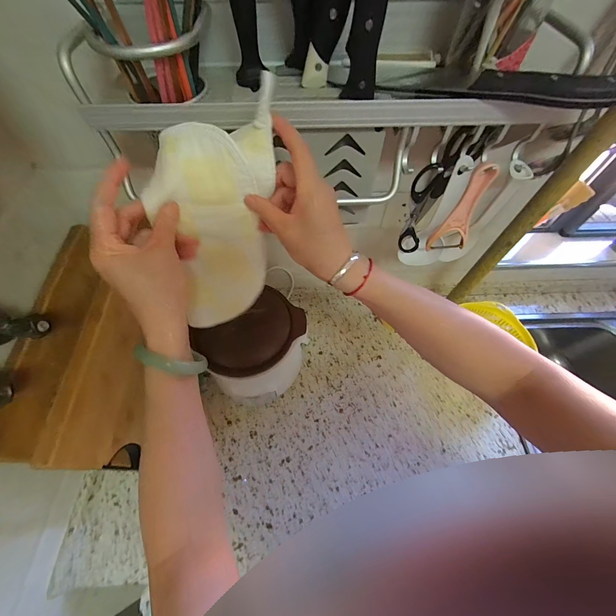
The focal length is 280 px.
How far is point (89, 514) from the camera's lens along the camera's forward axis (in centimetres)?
53.6

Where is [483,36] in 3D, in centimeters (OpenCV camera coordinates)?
(18.0, -27.7, 28.8)

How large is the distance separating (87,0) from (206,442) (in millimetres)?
401

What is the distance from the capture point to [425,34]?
331mm

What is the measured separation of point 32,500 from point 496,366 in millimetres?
684

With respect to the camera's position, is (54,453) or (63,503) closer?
(54,453)

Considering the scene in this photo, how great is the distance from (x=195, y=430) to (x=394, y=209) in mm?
494

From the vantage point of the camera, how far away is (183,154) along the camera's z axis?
0.877ft

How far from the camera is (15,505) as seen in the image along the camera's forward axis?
42.0cm

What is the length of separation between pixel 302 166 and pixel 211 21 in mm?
239

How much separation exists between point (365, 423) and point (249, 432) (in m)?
0.260

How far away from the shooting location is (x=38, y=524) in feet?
1.484

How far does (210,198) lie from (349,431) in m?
0.547

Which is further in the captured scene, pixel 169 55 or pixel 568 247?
pixel 568 247

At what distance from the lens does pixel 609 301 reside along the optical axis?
31.71 inches

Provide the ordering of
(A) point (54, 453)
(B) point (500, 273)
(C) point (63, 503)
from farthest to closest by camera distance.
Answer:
(B) point (500, 273)
(C) point (63, 503)
(A) point (54, 453)

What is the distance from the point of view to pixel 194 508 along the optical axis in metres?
0.265

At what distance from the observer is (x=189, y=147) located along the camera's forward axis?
264 millimetres

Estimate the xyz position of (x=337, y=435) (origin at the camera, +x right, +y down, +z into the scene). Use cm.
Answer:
(6.6, 28.1, 62.3)

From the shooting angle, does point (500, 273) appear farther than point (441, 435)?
Yes

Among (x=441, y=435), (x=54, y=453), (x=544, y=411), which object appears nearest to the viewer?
(x=544, y=411)

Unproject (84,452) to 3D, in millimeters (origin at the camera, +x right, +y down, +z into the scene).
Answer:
(-271, 176, 345)

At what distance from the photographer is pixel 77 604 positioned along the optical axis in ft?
1.666
